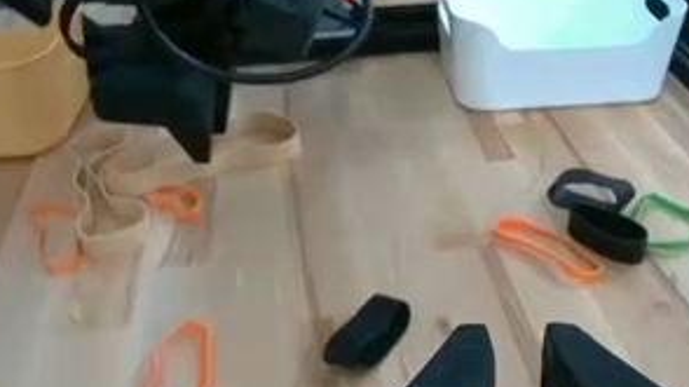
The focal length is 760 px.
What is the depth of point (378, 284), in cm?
45.5
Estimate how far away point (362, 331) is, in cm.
40.2
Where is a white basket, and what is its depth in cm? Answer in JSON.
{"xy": [537, 50], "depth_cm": 59.8}
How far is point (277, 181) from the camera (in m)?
0.540
